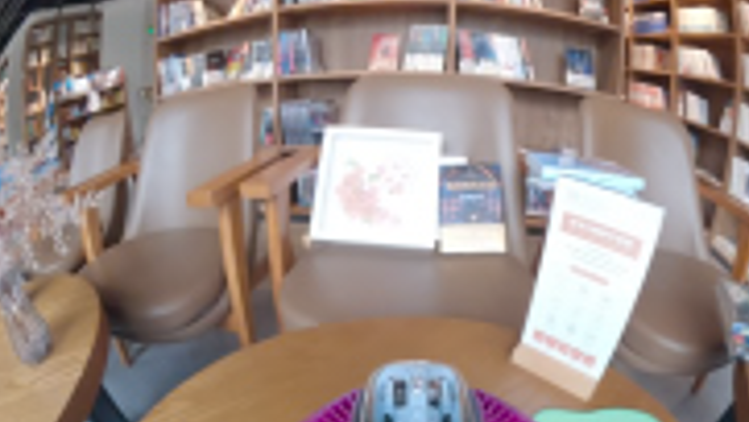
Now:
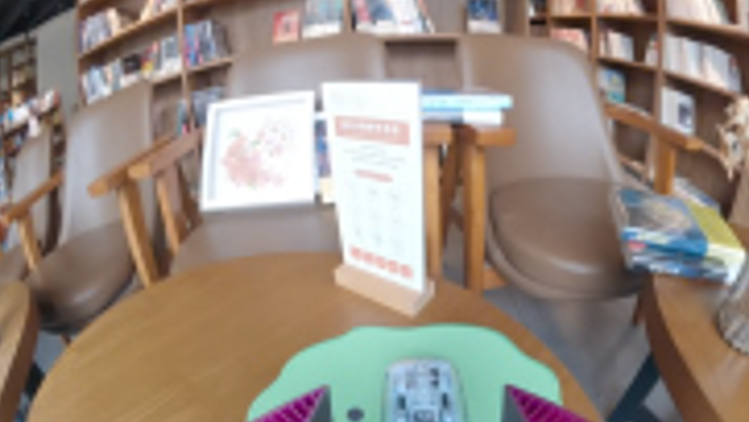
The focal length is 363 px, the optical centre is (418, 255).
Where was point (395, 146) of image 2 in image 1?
[622, 257]
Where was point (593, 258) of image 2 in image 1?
[693, 340]
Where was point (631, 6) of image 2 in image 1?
[709, 68]
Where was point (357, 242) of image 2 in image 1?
[545, 327]
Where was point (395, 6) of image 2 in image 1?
[498, 47]
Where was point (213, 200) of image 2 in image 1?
[323, 230]
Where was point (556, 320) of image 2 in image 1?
hidden
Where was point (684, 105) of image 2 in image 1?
out of view
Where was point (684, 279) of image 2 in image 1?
out of view
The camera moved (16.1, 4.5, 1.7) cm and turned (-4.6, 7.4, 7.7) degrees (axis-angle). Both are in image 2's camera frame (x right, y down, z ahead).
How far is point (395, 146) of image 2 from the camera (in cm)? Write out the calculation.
Same point in image 1: (622, 257)
Lens distortion: too large to triangulate
Depth by eye ~ 29.1 cm
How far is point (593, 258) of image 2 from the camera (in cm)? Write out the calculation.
Same point in image 1: (693, 340)
Lens distortion: too large to triangulate
Depth by eye ~ 61.1 cm
